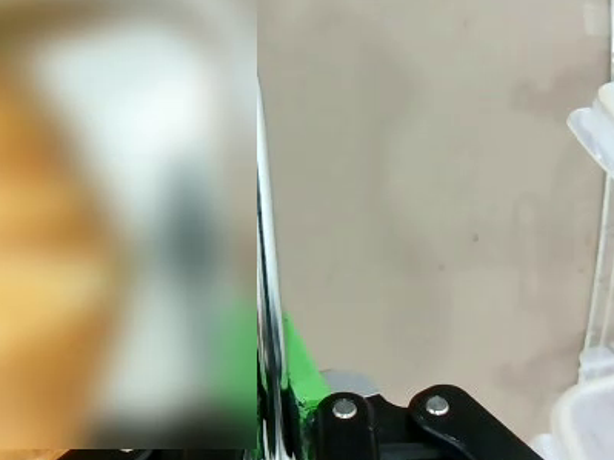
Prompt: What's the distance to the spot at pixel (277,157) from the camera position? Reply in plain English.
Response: The estimated depth of the spot at pixel (277,157) from the camera is 0.296m.

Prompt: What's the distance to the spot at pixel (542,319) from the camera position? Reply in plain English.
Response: The estimated depth of the spot at pixel (542,319) from the camera is 0.336m.

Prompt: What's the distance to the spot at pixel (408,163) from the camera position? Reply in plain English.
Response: The estimated depth of the spot at pixel (408,163) from the camera is 0.301m.

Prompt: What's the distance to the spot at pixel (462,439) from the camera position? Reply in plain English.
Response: The estimated depth of the spot at pixel (462,439) from the camera is 0.096m.

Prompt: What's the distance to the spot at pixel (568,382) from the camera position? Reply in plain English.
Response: The estimated depth of the spot at pixel (568,382) from the camera is 0.353m.

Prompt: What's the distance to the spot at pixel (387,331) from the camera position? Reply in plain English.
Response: The estimated depth of the spot at pixel (387,331) from the camera is 0.331m.

